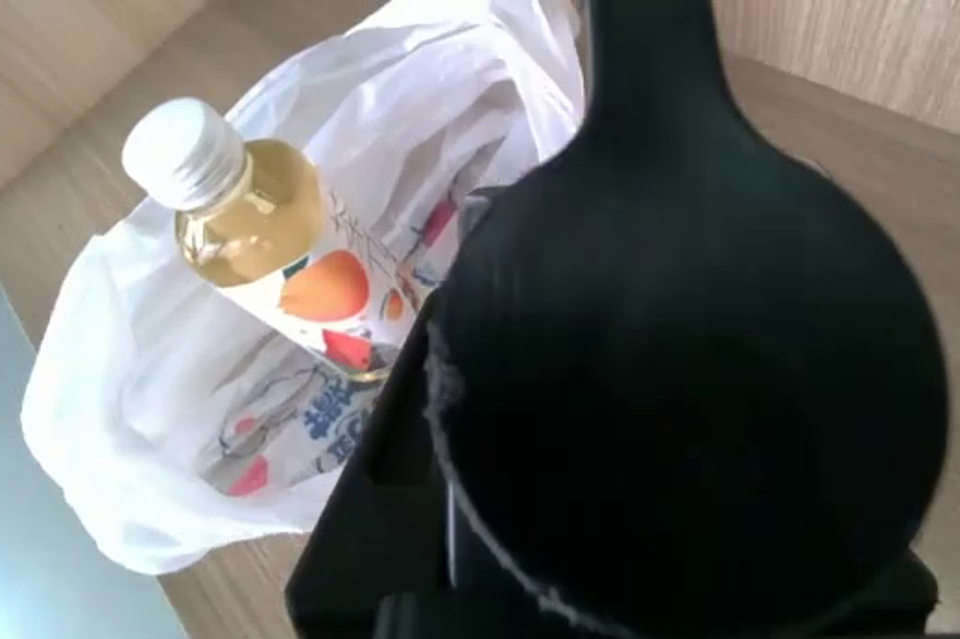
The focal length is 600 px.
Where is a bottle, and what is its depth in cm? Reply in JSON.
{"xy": [274, 241], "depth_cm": 24.6}
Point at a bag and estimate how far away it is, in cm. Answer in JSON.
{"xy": [191, 423], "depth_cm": 36.6}
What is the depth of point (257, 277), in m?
0.253
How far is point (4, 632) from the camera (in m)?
1.250
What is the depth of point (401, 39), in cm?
35.2
